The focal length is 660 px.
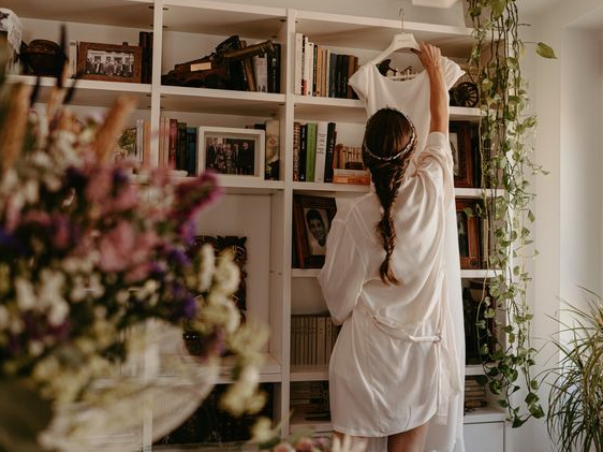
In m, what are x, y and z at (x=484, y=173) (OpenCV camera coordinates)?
(0.85, -0.24, 3.05)

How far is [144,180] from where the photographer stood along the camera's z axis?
2.48 feet

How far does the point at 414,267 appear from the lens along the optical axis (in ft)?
7.74

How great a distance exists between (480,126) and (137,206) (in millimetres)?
2612

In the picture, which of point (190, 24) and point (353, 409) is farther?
point (190, 24)

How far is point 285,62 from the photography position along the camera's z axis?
2897 millimetres

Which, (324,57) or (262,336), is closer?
(262,336)

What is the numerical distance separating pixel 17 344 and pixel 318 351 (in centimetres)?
262

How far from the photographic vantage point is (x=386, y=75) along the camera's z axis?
3065 mm

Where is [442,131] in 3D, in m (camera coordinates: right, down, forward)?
(0.58, -0.39, 2.71)

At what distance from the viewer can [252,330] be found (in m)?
0.68

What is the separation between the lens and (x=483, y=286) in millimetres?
3158

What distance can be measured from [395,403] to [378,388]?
84mm

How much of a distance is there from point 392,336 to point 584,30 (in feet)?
6.69

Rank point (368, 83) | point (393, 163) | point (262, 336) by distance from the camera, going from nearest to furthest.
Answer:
point (262, 336), point (393, 163), point (368, 83)

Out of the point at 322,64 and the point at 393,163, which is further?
the point at 322,64

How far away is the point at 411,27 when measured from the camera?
300 centimetres

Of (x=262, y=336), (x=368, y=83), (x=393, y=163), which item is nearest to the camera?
(x=262, y=336)

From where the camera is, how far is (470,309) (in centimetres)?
322

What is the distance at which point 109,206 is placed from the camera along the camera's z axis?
59 cm

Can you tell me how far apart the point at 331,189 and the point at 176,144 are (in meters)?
0.70

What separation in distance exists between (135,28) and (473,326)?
2142 millimetres

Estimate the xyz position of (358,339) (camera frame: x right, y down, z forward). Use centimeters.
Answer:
(21, 42, 244)
